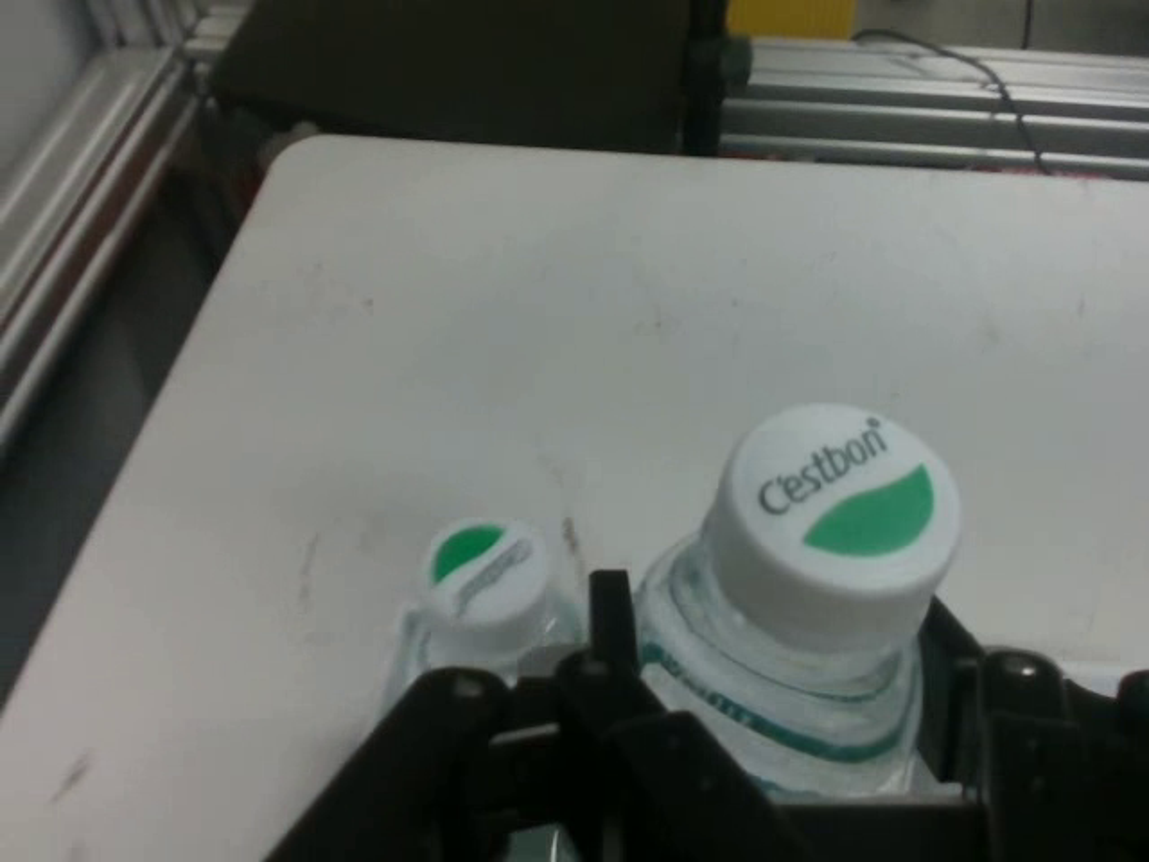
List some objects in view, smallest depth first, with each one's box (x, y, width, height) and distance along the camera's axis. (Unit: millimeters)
- aluminum profile rail: [0, 48, 196, 408]; 704 mm
- aluminum profile rail: [722, 40, 427, 140]; 779 mm

